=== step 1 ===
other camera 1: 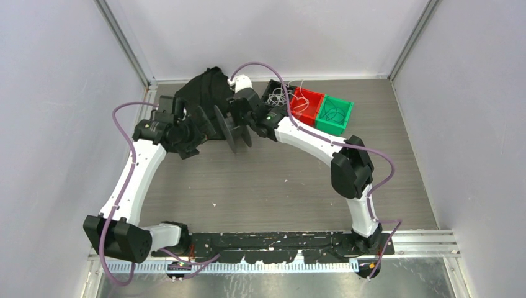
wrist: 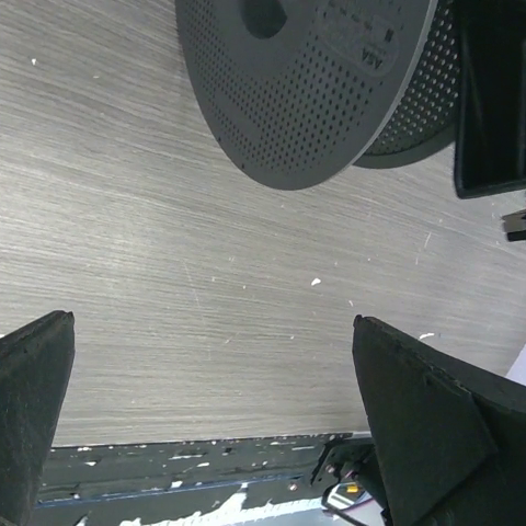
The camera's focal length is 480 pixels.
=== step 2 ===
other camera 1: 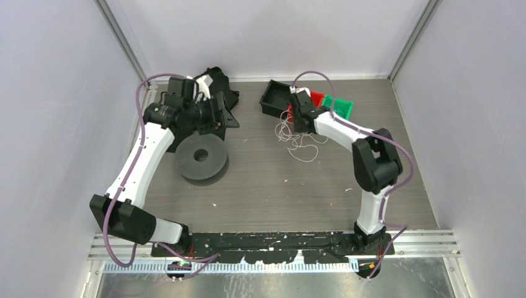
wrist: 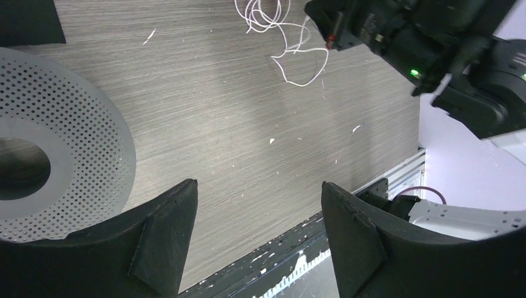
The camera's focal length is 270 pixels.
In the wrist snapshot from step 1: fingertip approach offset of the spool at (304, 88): 11 cm
